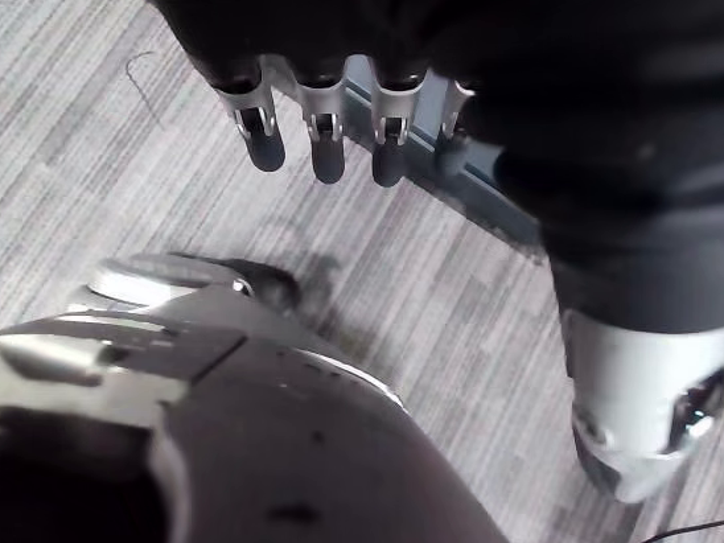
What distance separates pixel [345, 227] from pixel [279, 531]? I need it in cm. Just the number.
46.6
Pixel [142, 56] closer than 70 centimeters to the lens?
yes
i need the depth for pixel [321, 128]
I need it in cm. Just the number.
15.7
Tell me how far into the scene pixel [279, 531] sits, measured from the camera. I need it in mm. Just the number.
88
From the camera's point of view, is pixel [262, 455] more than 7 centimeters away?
yes
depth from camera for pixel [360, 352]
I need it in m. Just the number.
0.536
